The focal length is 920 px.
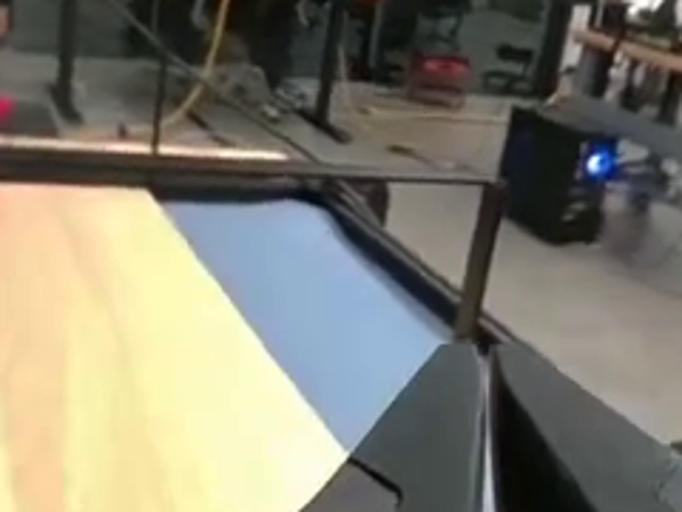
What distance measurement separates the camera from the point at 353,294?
0.645 metres

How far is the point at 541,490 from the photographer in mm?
80

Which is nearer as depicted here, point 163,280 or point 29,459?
point 29,459

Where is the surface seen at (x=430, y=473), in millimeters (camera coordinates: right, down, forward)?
(7, 17, 73)

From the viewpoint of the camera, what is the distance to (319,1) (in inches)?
172.82

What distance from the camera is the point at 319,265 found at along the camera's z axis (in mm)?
688

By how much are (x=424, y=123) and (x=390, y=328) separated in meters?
4.245

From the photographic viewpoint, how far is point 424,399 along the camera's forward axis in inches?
3.50

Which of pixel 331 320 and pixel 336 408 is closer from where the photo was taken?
pixel 336 408

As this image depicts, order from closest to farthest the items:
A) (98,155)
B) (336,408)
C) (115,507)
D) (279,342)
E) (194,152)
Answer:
(115,507) → (336,408) → (279,342) → (98,155) → (194,152)

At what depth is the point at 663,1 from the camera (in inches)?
150.96

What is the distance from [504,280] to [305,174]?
2.385 m

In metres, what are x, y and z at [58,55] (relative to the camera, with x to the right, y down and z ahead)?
(-1.277, -0.912, 4.313)

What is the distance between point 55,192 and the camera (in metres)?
0.616

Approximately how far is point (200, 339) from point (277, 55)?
4109mm

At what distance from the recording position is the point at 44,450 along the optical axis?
34.6 centimetres

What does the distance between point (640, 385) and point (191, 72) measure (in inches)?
106.06

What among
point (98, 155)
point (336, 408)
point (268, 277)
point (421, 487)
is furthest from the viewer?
point (98, 155)

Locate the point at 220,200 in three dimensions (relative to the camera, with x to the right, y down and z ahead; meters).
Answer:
(-0.100, -0.047, 0.795)

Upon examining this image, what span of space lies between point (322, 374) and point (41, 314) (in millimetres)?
157

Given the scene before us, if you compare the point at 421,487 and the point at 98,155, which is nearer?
the point at 421,487

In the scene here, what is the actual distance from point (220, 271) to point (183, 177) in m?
0.192

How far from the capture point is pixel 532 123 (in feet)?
11.889
